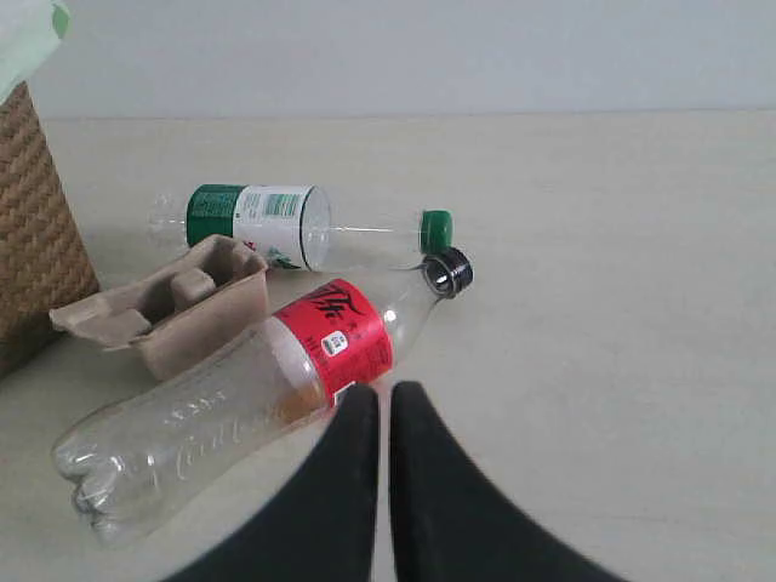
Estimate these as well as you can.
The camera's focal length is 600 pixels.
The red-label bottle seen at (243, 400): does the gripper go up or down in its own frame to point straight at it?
down

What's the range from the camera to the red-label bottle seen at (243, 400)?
about 12.1 inches

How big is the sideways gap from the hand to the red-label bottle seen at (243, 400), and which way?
2.8 inches left

